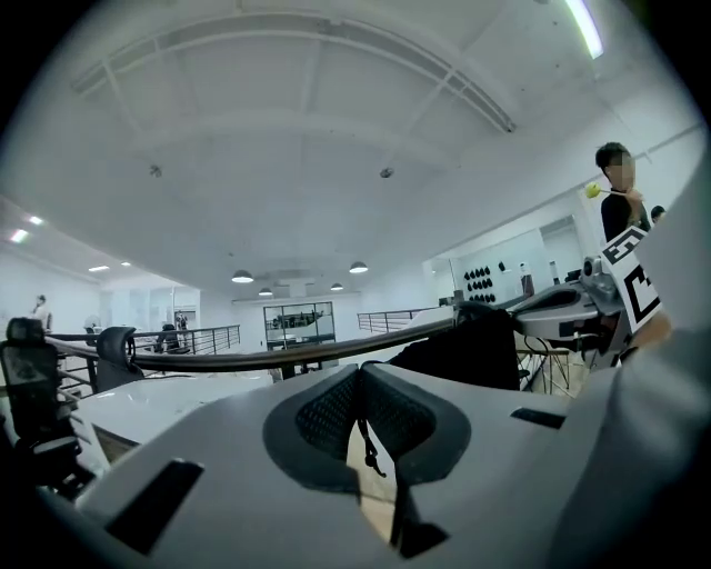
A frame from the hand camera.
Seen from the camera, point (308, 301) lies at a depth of 6.069 meters.
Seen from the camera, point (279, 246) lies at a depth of 4.245 meters.
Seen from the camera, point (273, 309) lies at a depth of 5.697 meters.
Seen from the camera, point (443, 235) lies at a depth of 3.236 meters.
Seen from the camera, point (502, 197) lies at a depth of 2.014 meters.
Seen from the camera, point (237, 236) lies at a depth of 3.412 meters.
